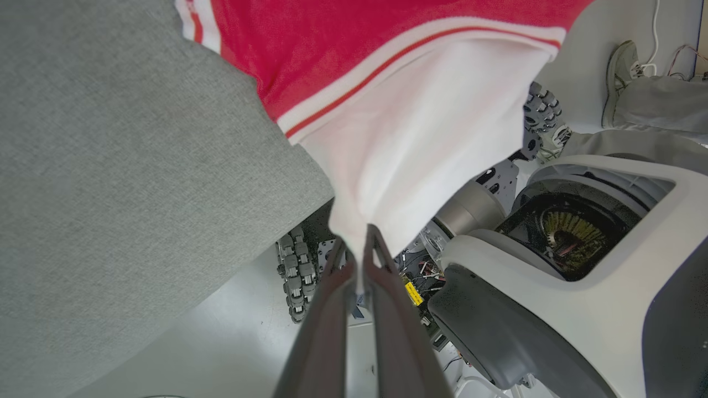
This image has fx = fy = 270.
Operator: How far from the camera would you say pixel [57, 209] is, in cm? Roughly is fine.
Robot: 14 cm
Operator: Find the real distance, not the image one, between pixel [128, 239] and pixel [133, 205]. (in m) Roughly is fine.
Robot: 0.02 m
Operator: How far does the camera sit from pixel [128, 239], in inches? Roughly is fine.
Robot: 6 in
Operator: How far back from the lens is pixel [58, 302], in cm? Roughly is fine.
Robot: 16 cm
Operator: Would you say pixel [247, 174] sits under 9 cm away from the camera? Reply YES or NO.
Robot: NO
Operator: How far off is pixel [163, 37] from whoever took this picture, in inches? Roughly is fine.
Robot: 5 in
